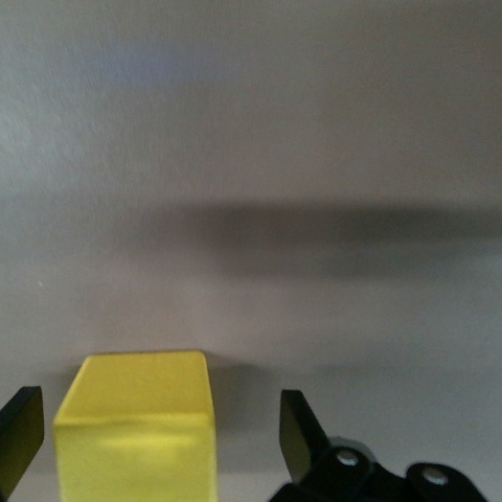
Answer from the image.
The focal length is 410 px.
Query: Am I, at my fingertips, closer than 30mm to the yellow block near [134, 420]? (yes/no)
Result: no
